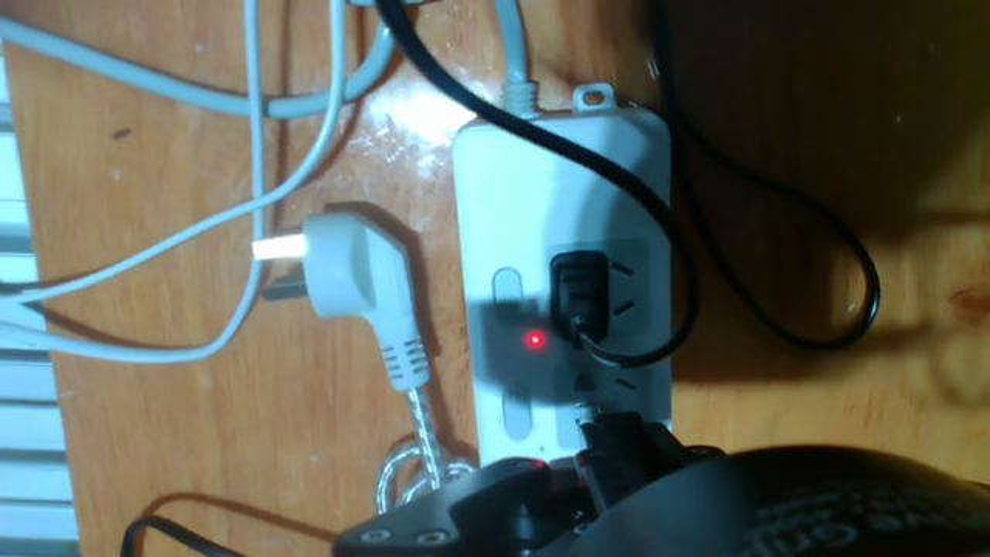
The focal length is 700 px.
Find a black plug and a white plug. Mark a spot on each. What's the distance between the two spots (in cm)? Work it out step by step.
Black plug: pixel (579, 268), depth ≈ 22.5 cm
White plug: pixel (356, 260), depth ≈ 23.2 cm
Gap in the image plane ≈ 7.3 cm
Depth gap = 23.2 − 22.5 = 0.7 cm
Straight-line distance = √(gap in the image plane² + depth gap²) = √(7.3² + 0.7²) = 7.3 cm
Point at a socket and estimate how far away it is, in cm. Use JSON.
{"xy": [542, 209], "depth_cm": 22.6}
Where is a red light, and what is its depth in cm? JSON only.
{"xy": [534, 338], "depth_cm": 23.8}
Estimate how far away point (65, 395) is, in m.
0.281
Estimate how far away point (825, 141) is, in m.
0.250
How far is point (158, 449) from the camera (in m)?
0.287
